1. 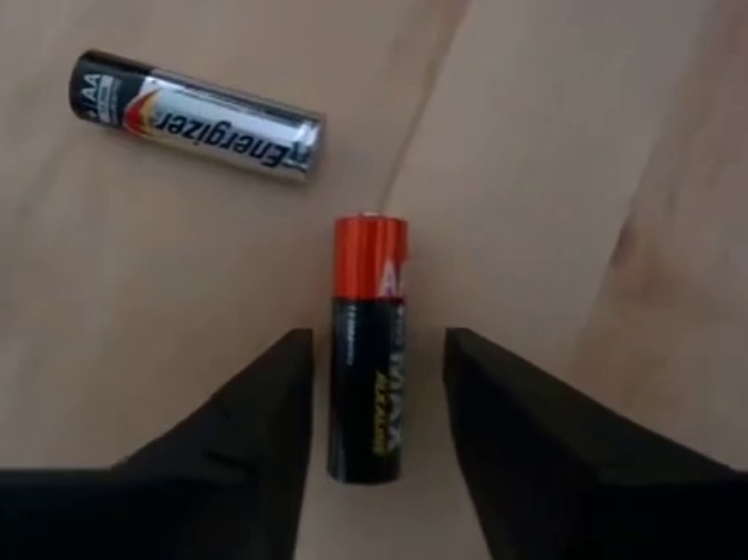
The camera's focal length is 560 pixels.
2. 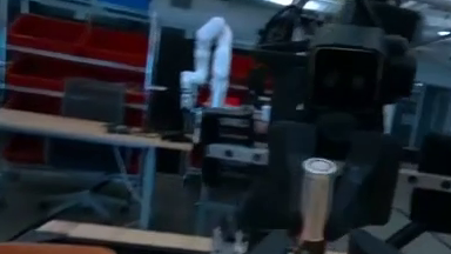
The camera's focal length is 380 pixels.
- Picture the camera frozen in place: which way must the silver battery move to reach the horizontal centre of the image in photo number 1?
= right
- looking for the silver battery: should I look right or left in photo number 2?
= right
